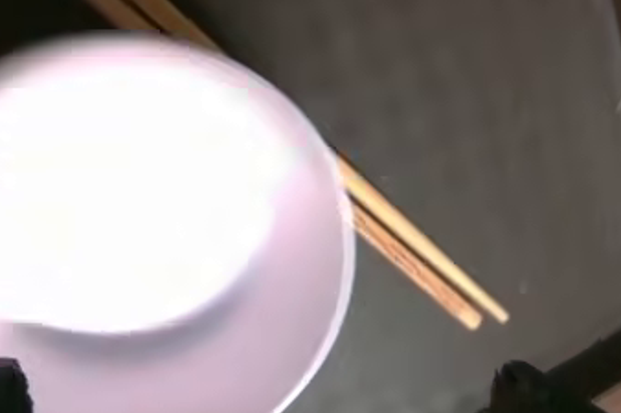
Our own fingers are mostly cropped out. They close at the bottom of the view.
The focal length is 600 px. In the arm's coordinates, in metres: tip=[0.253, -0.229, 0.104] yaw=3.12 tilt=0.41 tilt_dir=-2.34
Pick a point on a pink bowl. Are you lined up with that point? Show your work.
Pink bowl: pixel (111, 257)
Spot straight below the gripper: (164, 247)
Offset right in the image ~ -0.016 m
Offset up in the image ~ -0.003 m
Image right, in the arm's axes = (cos(yaw), sin(yaw)) = (cos(3.12), sin(3.12)) = (-1.000, 0.022)
Image up, in the arm's axes = (-sin(yaw), cos(yaw)) = (-0.022, -1.000)
Move = offset right * image right + offset up * image up = -0.016 * (-1.000, 0.022) + (-0.003) * (-0.022, -1.000) = (0.016, 0.003) m
New position = tip + move = (0.253, -0.229) + (0.016, 0.003) = (0.269, -0.226) m
Length of the move = sqrt(0.016**2 + 0.003**2) = 0.016 m
Lined up (within 0.02 m)? 0.016 < 0.02, so yes
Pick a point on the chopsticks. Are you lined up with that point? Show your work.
Chopsticks: pixel (405, 243)
Spot straight below the gripper: (164, 247)
Offset right in the image ~ 0.092 m
Offset up in the image ~ -0.009 m
Image right, in the arm's axes = (cos(yaw), sin(yaw)) = (cos(3.12), sin(3.12)) = (-1.000, 0.022)
Image up, in the arm's axes = (-sin(yaw), cos(yaw)) = (-0.022, -1.000)
Move = offset right * image right + offset up * image up = 0.092 * (-1.000, 0.022) + (-0.009) * (-0.022, -1.000) = (-0.092, 0.011) m
New position = tip + move = (0.253, -0.229) + (-0.092, 0.011) = (0.161, -0.218) m
Length of the move = sqrt((-0.092)**2 + 0.011**2) = 0.093 m
Lined up (within 0.02 m)? 0.093 >= 0.02, so no
